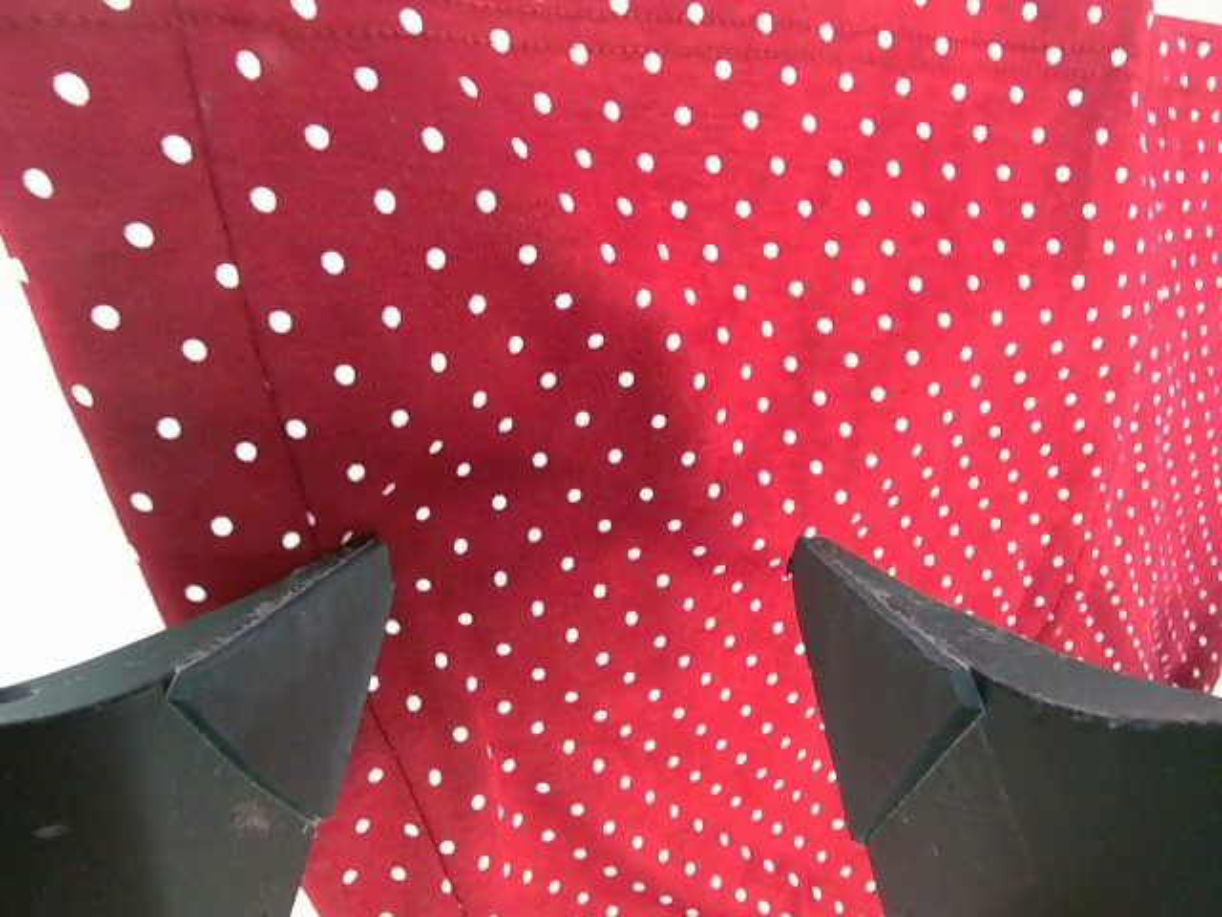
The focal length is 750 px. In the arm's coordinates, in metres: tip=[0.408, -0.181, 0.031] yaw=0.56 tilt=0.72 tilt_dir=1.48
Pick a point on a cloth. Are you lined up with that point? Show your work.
Cloth: pixel (575, 300)
Spot straight below the gripper: (563, 529)
Error right in the image ~ 0.004 m
Error up in the image ~ 0.047 m
Image right, in the arm's axes = (cos(yaw), sin(yaw)) = (cos(0.56), sin(0.56)) = (0.847, 0.531)
Image up, in the arm's axes = (-sin(yaw), cos(yaw)) = (-0.531, 0.847)
Move = error right * image right + error up * image up = 0.004 * (0.847, 0.531) + 0.047 * (-0.531, 0.847) = (-0.022, 0.042) m
New position = tip + move = (0.408, -0.181) + (-0.022, 0.042) = (0.386, -0.139) m
Length of the move = sqrt((-0.022)**2 + 0.042**2) = 0.047 m
Lined up (within 0.02 m)? 0.047 >= 0.02, so no
